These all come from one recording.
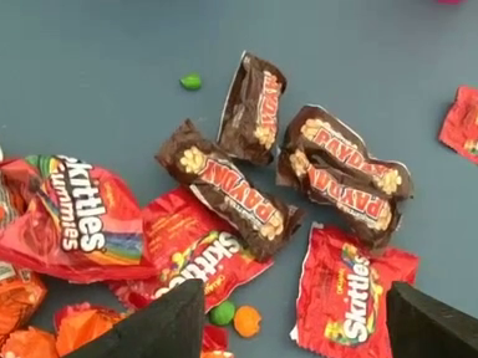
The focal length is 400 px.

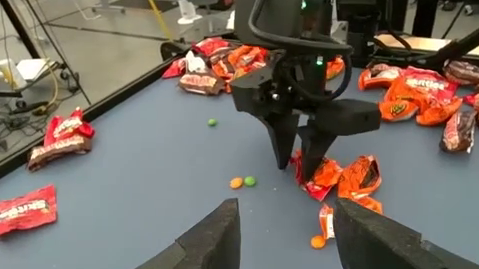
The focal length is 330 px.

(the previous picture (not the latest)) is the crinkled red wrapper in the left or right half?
right

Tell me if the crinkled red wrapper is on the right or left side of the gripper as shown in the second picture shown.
left

